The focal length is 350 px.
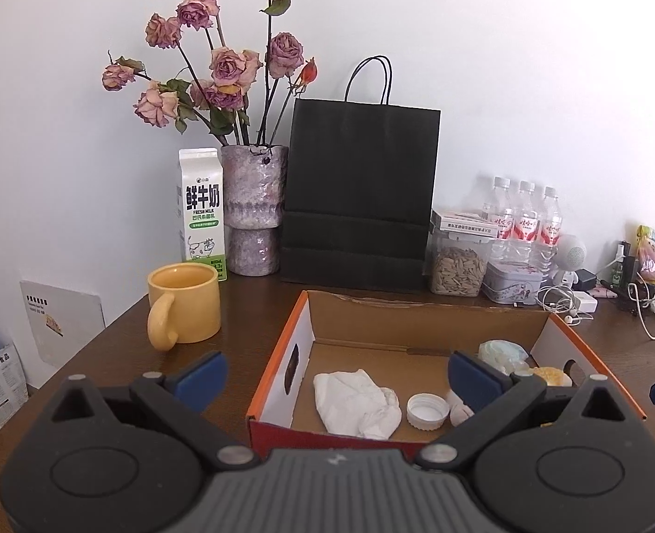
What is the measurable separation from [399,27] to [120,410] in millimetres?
741

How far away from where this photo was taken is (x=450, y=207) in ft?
2.219

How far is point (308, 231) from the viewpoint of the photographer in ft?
1.981

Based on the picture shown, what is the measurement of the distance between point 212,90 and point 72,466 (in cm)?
51.4

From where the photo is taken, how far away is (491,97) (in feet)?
1.950

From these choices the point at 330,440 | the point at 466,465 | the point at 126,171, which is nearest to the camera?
the point at 466,465

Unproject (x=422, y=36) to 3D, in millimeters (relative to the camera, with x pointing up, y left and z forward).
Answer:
(464, -187, 569)

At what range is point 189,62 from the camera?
60.3 cm

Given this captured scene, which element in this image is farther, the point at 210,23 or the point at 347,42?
the point at 347,42

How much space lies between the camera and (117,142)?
2.245 ft

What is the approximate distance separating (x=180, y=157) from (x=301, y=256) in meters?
0.276

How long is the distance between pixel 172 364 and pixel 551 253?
0.728m

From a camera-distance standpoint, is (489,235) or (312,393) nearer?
(312,393)

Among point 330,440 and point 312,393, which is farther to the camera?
point 312,393

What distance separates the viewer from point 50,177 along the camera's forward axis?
28.49 inches

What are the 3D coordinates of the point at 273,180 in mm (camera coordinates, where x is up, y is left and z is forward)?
(148, 94, 584)

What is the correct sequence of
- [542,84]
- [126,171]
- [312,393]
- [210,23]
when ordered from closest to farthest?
[312,393] → [210,23] → [542,84] → [126,171]

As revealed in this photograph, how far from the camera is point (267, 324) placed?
0.471m

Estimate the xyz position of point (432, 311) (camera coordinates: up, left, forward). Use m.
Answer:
(-0.054, -0.125, 0.403)

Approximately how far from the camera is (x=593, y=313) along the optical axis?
1.800 ft

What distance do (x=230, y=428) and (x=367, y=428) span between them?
122 millimetres

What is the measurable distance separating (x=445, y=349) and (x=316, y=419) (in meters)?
0.202

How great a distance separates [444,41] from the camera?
1.863 feet
